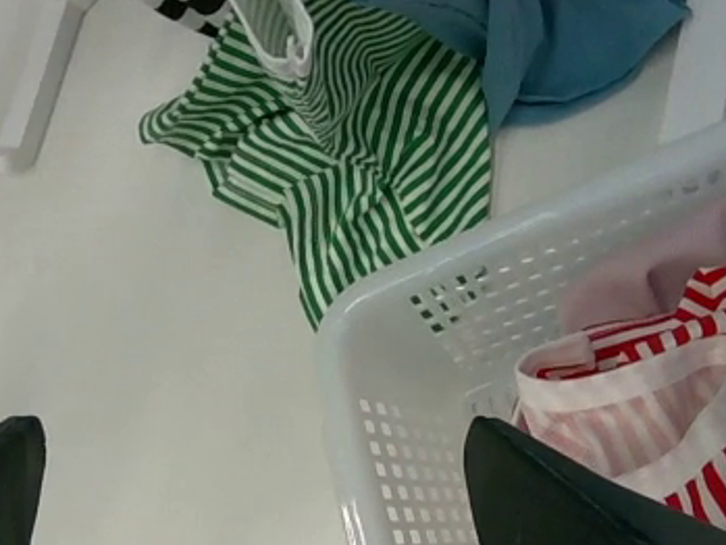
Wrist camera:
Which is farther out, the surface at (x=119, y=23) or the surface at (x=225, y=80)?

surface at (x=119, y=23)

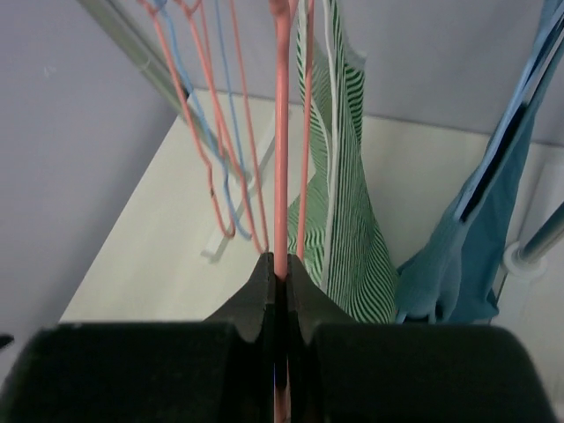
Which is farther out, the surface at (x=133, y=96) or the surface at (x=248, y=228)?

surface at (x=133, y=96)

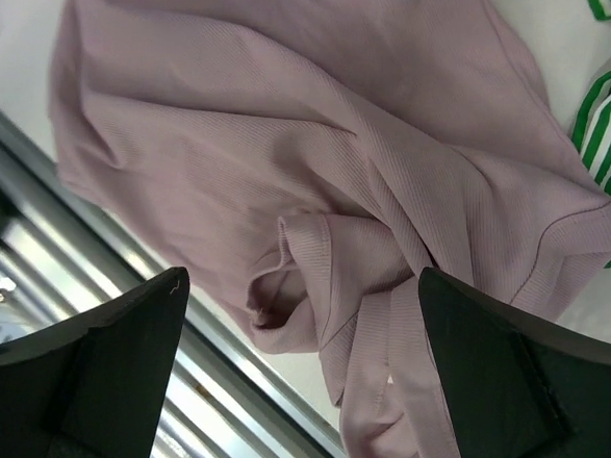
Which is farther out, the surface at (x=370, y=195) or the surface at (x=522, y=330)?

surface at (x=370, y=195)

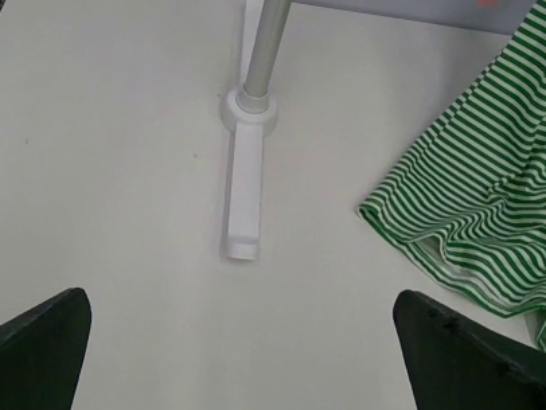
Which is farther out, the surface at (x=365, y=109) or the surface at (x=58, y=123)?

surface at (x=365, y=109)

